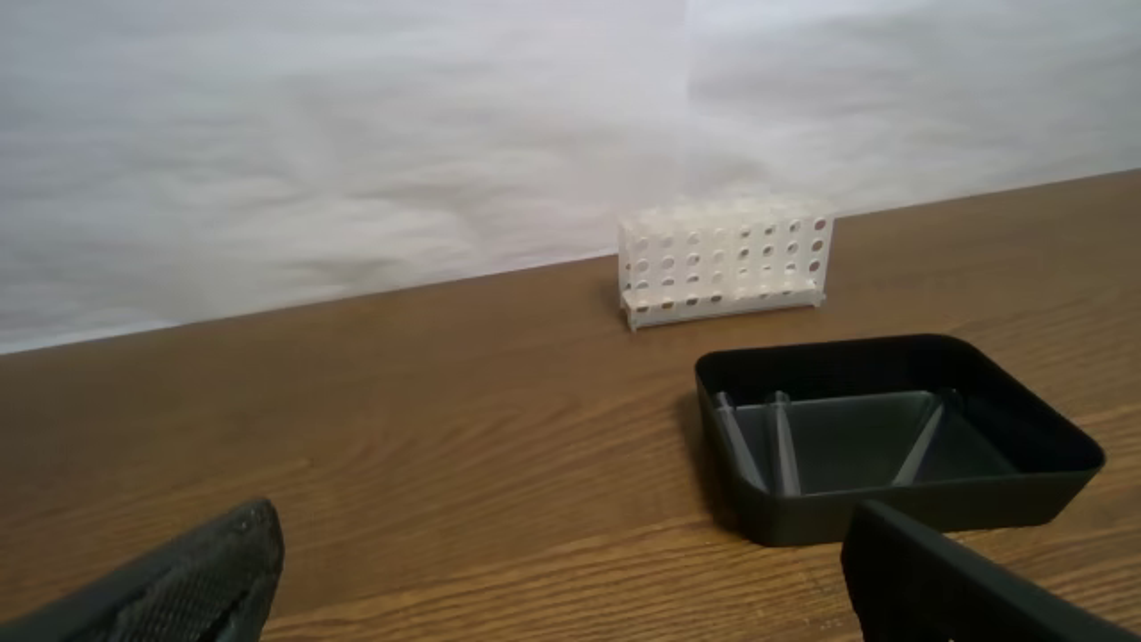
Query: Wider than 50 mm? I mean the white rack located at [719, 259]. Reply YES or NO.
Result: YES
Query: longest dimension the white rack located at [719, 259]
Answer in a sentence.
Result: My estimate is 192 mm.
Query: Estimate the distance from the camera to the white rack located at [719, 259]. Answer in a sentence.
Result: The white rack located at [719, 259] sits about 490 mm away.
